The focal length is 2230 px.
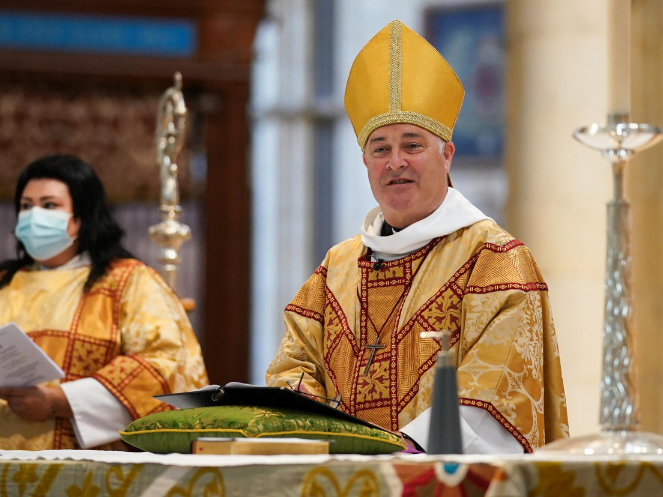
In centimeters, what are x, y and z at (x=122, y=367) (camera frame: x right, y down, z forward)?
(-79, 45, 840)

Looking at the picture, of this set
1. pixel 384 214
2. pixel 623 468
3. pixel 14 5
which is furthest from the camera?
pixel 14 5

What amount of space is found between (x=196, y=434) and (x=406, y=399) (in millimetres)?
1774

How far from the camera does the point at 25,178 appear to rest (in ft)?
29.4

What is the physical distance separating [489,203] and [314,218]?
1.87 m

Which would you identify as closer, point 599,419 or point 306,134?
point 599,419

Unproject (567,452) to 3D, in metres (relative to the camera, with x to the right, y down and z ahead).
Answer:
(0.43, 0.37, 4.03)

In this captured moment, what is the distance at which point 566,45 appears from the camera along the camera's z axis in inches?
380

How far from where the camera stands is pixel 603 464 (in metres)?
3.82

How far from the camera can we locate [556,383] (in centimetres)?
616

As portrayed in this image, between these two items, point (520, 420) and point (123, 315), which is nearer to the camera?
point (520, 420)

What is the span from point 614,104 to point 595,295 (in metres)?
5.33

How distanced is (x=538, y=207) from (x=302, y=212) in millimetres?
13896

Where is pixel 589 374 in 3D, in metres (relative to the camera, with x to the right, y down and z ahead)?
(1.08, 0.53, 9.35)

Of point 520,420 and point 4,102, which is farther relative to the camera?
point 4,102

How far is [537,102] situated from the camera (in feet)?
32.2

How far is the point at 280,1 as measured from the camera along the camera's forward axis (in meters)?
23.6

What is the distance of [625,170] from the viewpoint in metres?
4.29

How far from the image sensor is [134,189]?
62.1 feet

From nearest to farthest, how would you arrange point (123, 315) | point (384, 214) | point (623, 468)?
point (623, 468), point (384, 214), point (123, 315)

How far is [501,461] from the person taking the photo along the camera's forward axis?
146 inches

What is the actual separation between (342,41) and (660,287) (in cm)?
1520

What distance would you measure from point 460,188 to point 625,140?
1963 cm
